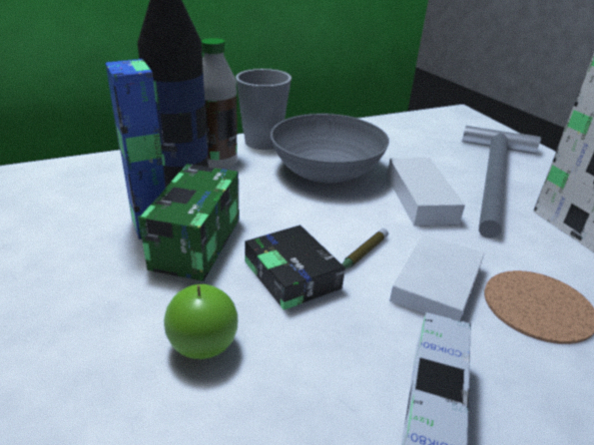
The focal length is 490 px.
Prompt: In this picture, how far from the camera is the spot at pixel (x=520, y=244)?
A. 59.0 cm
B. 33.7 cm
Response: A. 59.0 cm

Prompt: How far is the coaster @ (x=541, y=307) from me, looking through this camera?
A. 13.5 cm
B. 49.4 cm
C. 32.0 cm
D. 20.8 cm
Response: B. 49.4 cm

Prompt: From where this photo was taken, how far away is the spot at pixel (x=291, y=379)?
A. 18.5 cm
B. 40.6 cm
C. 88.8 cm
Response: B. 40.6 cm

